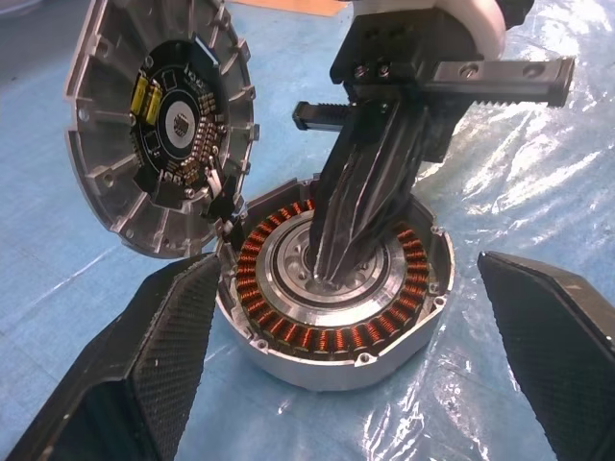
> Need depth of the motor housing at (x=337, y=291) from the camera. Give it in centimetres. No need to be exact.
14 cm
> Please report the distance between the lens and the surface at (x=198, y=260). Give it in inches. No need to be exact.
4 in
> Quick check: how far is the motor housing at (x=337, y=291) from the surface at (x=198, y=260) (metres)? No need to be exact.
0.06 m
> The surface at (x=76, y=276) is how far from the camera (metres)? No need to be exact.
0.18 m
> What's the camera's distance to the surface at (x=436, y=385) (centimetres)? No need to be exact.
13 cm
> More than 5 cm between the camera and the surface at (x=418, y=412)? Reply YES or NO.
YES
